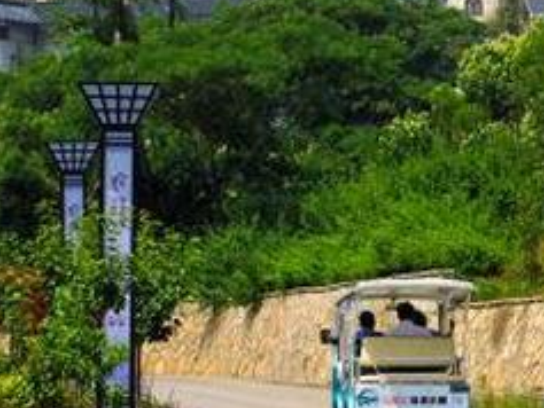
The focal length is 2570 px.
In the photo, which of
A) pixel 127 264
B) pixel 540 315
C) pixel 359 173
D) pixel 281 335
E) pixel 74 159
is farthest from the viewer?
pixel 359 173

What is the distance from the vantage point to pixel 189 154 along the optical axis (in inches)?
2808

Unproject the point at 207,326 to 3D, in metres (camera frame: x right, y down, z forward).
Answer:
(-1.65, 3.16, 66.71)

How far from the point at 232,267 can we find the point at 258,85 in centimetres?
854

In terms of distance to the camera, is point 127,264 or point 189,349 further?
point 189,349

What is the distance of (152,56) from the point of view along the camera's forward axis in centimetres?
7153

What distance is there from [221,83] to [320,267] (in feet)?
38.3

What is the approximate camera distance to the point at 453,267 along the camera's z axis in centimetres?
5677

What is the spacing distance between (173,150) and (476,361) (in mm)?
22239

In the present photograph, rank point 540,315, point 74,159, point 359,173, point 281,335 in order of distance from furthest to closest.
point 359,173 → point 281,335 → point 540,315 → point 74,159

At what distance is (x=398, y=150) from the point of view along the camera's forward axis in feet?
238

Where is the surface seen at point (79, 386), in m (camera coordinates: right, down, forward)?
(-2.21, 2.09, 29.80)

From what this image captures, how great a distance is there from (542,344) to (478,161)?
16785 mm

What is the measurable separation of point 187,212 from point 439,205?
38.7ft

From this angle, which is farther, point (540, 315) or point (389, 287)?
point (540, 315)

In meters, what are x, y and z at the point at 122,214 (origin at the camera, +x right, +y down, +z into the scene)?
(-1.83, 0.12, 31.74)

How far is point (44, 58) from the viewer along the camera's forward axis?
7878 centimetres

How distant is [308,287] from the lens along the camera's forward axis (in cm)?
6009

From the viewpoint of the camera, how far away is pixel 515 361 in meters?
48.1

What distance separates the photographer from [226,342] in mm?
65322

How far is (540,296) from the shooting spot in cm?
4815

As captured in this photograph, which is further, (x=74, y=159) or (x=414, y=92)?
(x=414, y=92)

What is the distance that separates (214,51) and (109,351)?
4288 cm
